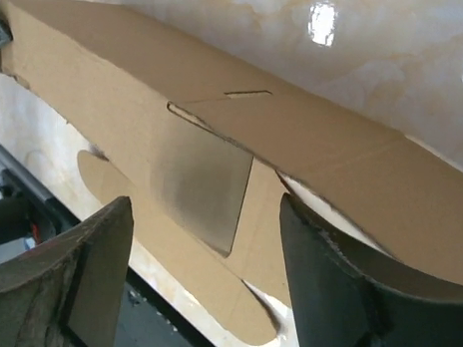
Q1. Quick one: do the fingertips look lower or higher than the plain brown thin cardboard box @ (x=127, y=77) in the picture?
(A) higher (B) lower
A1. (B) lower

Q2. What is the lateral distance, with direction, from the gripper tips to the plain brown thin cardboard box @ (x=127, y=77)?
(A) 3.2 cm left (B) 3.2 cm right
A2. (A) 3.2 cm left

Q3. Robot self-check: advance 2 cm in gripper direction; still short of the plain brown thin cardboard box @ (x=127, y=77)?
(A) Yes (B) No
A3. (A) Yes

